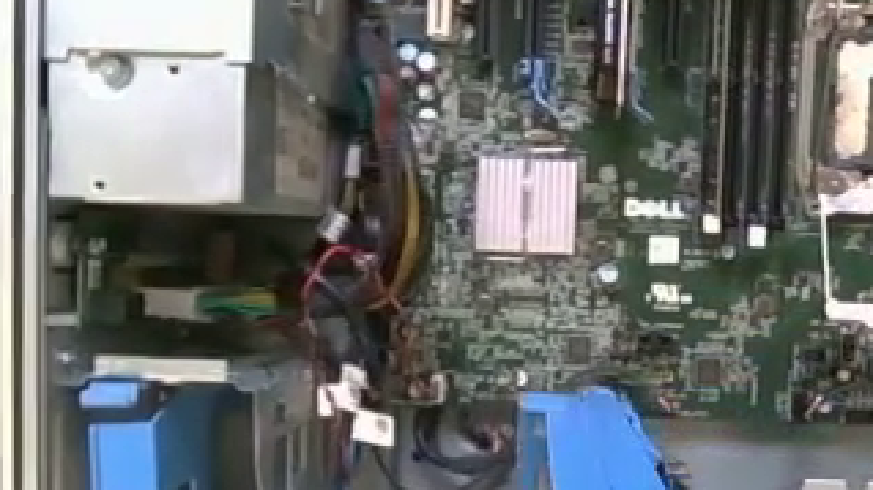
**The small silver chip width? Tell me briefly.**
About 0.04 metres across.

**Tell me the distance from the viewpoint to the small silver chip. Tell me briefly.**
Around 0.48 metres.

